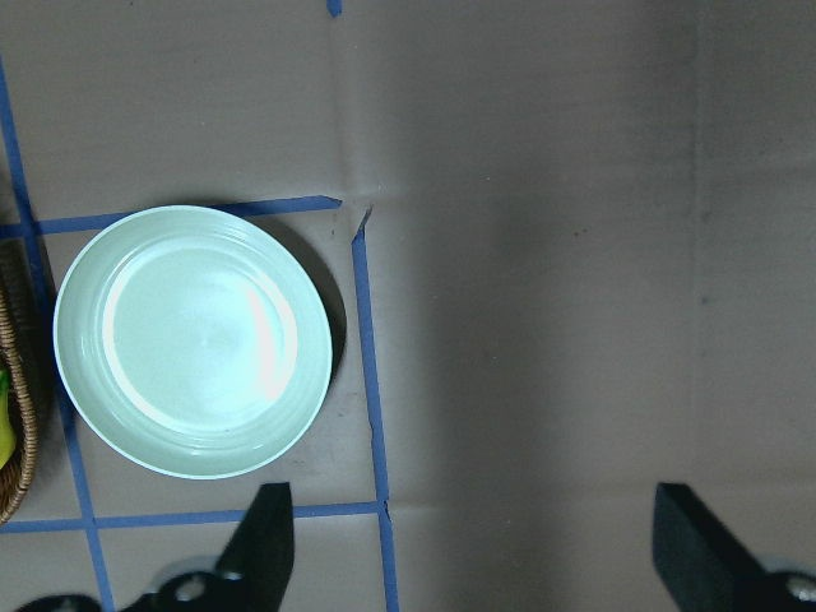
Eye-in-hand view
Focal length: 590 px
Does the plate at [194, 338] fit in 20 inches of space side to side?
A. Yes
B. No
A.
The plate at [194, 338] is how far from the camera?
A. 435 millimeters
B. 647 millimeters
A.
